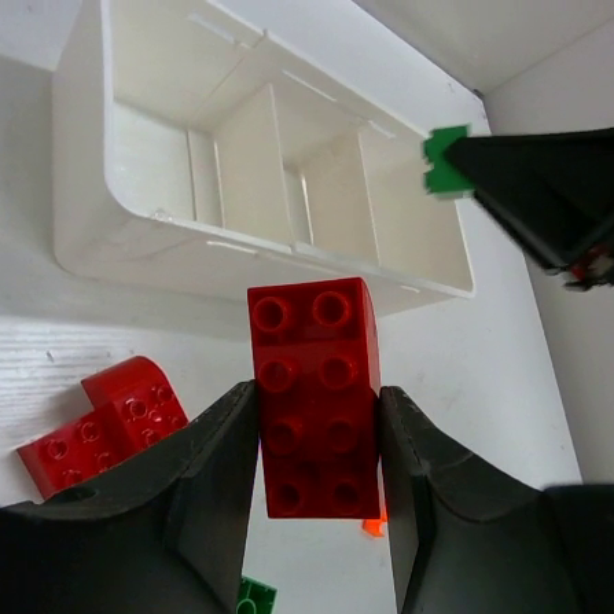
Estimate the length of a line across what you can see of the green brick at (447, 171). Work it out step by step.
Physical size ≈ 3.3 cm
Endpoints: (443, 128), (450, 197)
Size in the image = √((450 − 443)² + (197 − 128)²) = 69 px
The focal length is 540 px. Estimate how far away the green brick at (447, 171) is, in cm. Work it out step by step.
Distance = focal length × physical size / size in the image = 540 × 3.3 / 69 = 25.8 cm
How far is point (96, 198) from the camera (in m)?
0.221
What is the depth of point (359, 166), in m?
0.400
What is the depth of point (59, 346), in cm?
27.1
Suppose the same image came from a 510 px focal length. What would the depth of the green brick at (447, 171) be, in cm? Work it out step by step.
Distance = focal length × physical size / size in the image = 510 × 3.3 / 69 = 24.4 cm
